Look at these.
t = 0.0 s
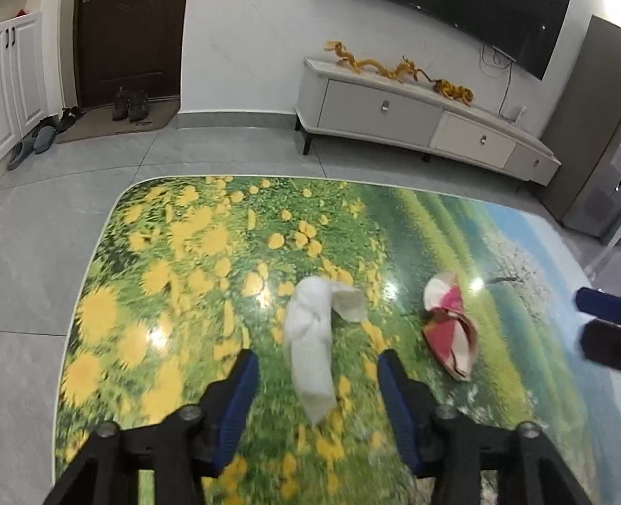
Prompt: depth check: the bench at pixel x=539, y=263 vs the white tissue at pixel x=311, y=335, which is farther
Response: bench

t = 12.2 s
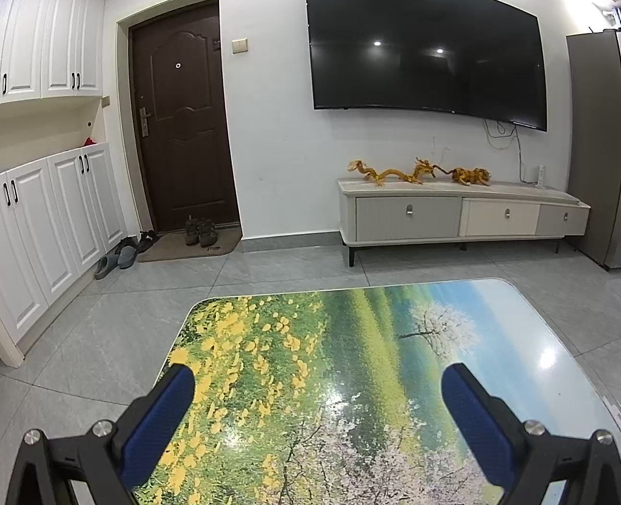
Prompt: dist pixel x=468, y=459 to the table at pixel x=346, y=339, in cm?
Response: 22.5

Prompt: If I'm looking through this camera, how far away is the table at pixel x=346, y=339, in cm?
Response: 38.3

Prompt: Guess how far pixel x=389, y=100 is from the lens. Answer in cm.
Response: 141.3

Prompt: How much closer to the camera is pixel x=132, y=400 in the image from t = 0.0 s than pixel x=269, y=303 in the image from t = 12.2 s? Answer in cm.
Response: 35.7

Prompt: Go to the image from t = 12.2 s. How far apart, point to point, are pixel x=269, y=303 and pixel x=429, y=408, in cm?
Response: 30.1

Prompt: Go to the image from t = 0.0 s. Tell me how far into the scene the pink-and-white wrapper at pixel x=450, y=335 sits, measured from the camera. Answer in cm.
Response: 15.8

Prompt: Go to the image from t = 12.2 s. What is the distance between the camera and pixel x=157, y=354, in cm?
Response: 102.4

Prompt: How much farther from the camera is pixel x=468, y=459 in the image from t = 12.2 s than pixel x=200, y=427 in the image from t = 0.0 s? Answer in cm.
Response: 13.1

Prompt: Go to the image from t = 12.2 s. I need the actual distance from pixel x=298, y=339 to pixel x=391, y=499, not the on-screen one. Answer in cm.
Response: 24.8

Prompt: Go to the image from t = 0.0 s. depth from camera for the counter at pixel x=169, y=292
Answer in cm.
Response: 17.3

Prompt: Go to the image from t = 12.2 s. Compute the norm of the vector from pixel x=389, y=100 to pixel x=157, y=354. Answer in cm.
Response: 165.6

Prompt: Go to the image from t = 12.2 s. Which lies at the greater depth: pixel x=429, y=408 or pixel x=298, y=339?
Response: pixel x=298, y=339

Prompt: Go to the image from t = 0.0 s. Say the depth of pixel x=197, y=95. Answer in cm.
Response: 126.7

